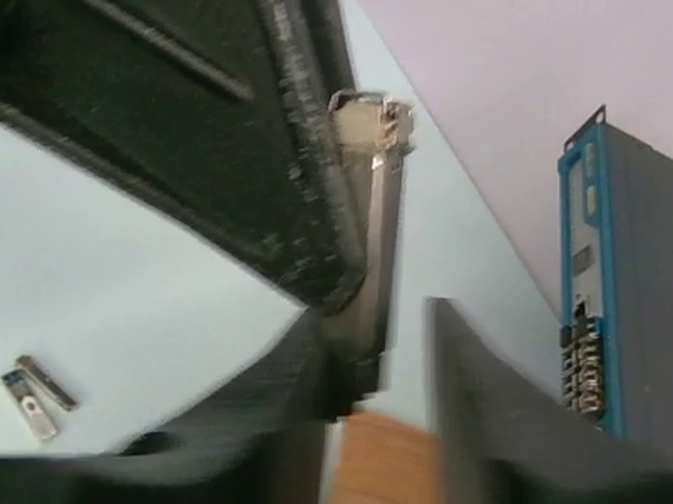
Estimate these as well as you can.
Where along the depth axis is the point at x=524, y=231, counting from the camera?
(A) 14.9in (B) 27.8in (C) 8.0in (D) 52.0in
B

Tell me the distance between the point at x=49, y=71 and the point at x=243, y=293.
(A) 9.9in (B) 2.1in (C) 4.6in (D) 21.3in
D

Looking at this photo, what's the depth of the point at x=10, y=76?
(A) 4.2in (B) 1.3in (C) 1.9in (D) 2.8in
A

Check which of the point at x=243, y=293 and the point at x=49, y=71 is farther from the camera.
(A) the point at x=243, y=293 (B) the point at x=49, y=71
A

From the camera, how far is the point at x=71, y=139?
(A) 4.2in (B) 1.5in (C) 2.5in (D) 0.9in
A

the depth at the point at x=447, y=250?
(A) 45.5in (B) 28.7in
B

